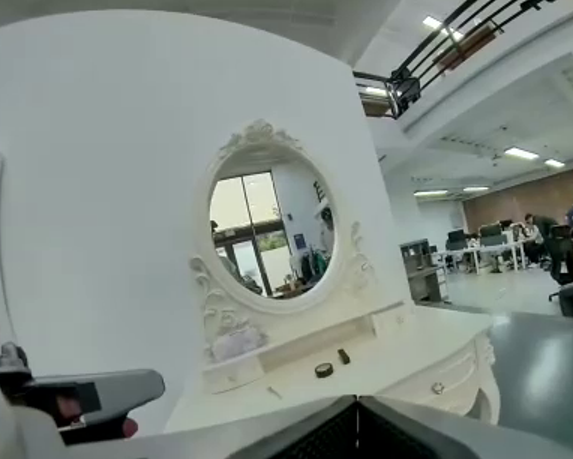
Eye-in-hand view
Input: Give the depth of the vanity seen at (390, 342) relative to the camera. In cm, please. No need to be exact.
Output: 56 cm
Input: Give the depth of the spot at pixel (228, 110) relative to the camera. In cm, please. No need to be exact.
Output: 89 cm
Input: Give the depth of the spot at pixel (563, 291) relative to the camera. In cm, please. No need to be exact.
Output: 110 cm
Input: Give the depth of the spot at pixel (429, 102) relative to the camera. In cm, please. No need to be exact.
Output: 236 cm
Input: Give the depth of the spot at pixel (276, 83) relative to the camera. In cm, please. No need to be exact.
Output: 96 cm
Input: Give the depth of the spot at pixel (500, 309) relative to the camera. In cm, please. No need to be exact.
Output: 190 cm
Input: does the spot at pixel (183, 242) exceed 40 cm in distance from the camera
Output: yes
Input: Is the spot at pixel (456, 104) less than 100 cm out from the lens?
Output: no
